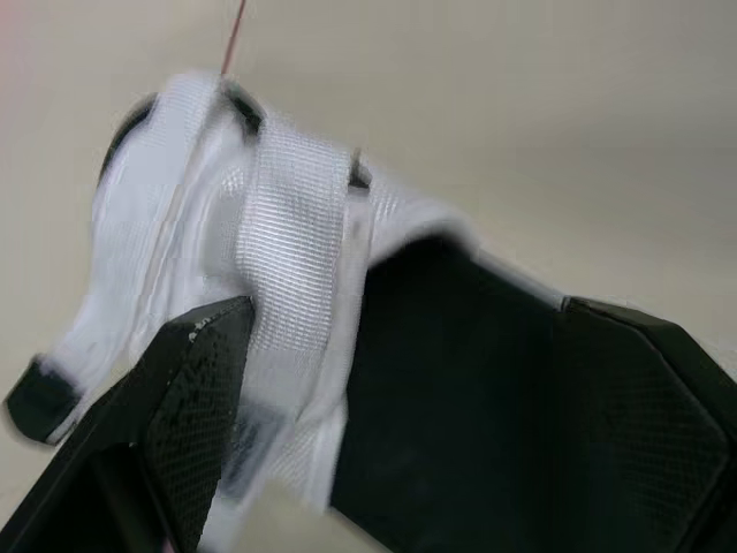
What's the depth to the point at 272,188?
10.5 cm or so.

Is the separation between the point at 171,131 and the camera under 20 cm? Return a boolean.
true

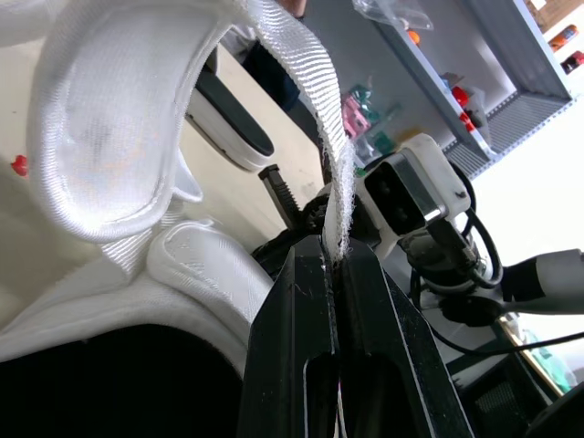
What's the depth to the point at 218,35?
10.6 cm or so.

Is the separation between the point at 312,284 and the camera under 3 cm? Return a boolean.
false

